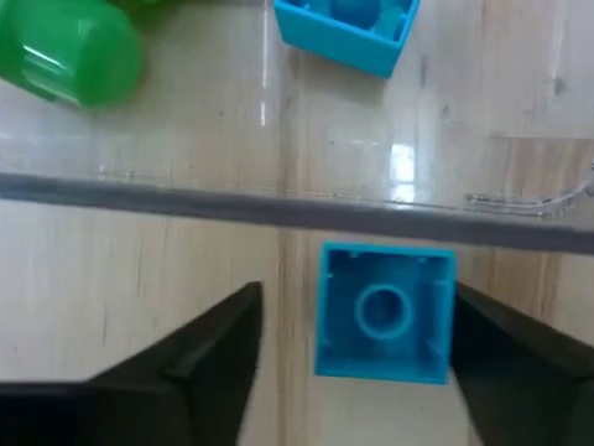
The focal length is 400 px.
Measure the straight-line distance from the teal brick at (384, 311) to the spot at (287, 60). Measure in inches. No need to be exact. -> I get 3 in.
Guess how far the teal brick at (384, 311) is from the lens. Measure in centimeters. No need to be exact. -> Estimated at 9 cm.
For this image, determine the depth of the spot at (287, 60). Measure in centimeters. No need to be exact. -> About 12 cm from the camera.
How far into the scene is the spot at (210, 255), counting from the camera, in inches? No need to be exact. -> About 5 in.
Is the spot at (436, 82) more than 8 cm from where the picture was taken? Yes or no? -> yes
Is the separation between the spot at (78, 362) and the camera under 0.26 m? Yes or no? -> yes
